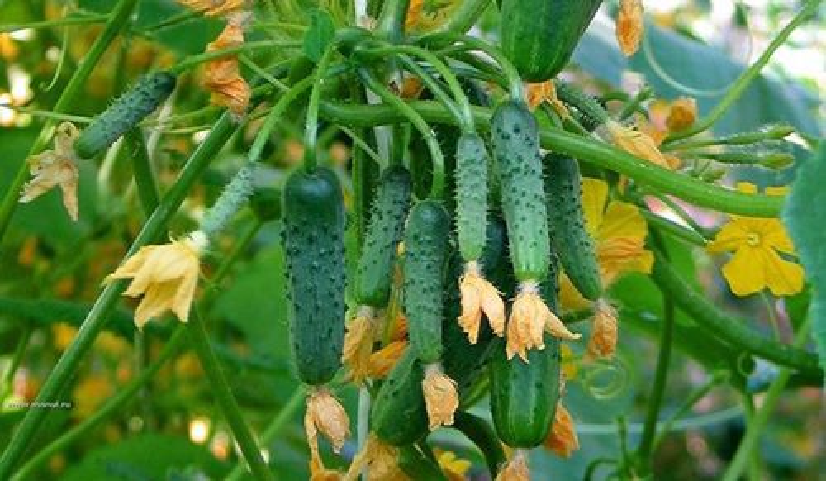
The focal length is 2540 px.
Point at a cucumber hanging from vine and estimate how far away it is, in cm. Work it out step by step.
Pixel: (524, 227)
Edges: (514, 101), (524, 359)
Span in pixels = √((524 − 514)² + (359 − 101)²) = 258 px
Real span ≈ 9.8 cm
Depth = focal length × real span ÷ span in pixels = 2540 × 9.8 ÷ 258 = 96.5 cm
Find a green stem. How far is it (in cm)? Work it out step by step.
Pixel: (583, 154)
Edges: (322, 104), (782, 207)
Span in pixels = √((782 − 322)² + (207 − 104)²) = 471 px
Real span ≈ 18.3 cm
Depth = focal length × real span ÷ span in pixels = 2540 × 18.3 ÷ 471 = 98.7 cm
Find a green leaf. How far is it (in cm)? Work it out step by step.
Pixel: (318, 35)
Edges: (313, 60), (324, 10)
Span in pixels = √((324 − 313)² + (60 − 10)²) = 51 px
Real span ≈ 2.0 cm
Depth = focal length × real span ÷ span in pixels = 2540 × 2.0 ÷ 51 = 99.6 cm
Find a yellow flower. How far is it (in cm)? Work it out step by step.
Pixel: (610, 238)
Edges: (587, 306), (607, 184)
Span in pixels = √((607 − 587)² + (306 − 184)²) = 124 px
Real span ≈ 5.7 cm
Depth = focal length × real span ÷ span in pixels = 2540 × 5.7 ÷ 124 = 116.8 cm
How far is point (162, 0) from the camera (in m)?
1.554
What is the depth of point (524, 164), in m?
0.972
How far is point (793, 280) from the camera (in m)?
1.231
